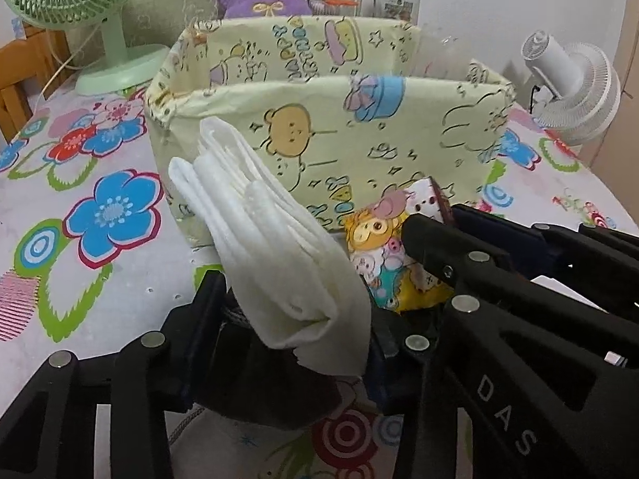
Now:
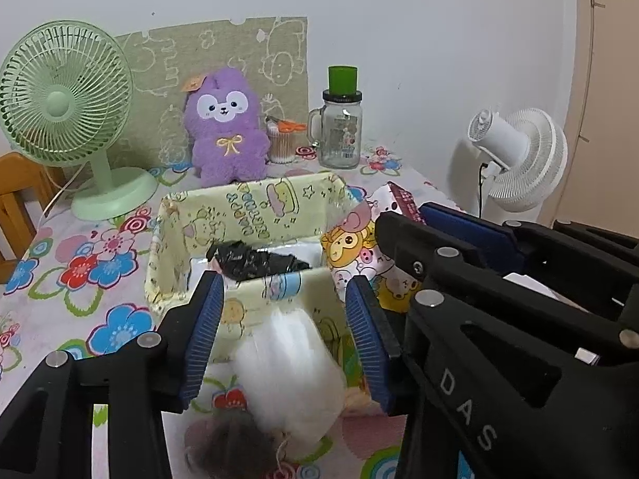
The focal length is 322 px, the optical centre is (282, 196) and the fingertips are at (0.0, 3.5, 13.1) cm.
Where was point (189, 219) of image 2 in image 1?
[220, 58]
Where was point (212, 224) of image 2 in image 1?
[250, 66]
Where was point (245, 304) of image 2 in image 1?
[315, 117]
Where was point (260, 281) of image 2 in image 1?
[344, 78]
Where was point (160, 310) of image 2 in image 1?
[166, 116]
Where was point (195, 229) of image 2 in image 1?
[226, 71]
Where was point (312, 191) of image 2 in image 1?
[380, 38]
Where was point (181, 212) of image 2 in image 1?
[210, 47]
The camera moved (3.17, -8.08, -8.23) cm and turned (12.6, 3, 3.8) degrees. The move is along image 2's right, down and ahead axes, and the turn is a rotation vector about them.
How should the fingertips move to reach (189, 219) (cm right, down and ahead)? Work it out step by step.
Same point in image 1: (220, 58)
Lens distortion: too large to triangulate
Estimated depth: about 34.6 cm
Right of the camera: about -10.2 cm
Down from the camera: about 2.6 cm
From the fingertips = (right, down, depth) - fingertips = (-10.2, 2.6, 34.6) - (0.0, 3.5, 13.1) = (-10.2, -0.9, 21.5) cm
Would the fingertips close on that exact spot? no
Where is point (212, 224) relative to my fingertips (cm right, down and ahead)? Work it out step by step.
Same point in image 1: (250, 66)
Lens distortion: too large to triangulate
Estimated depth: about 35.4 cm
Right of the camera: about -7.8 cm
Down from the camera: about 3.2 cm
From the fingertips = (right, down, depth) - fingertips = (-7.8, 3.2, 35.4) - (0.0, 3.5, 13.1) = (-7.8, -0.3, 22.3) cm
Would the fingertips close on that exact spot? no
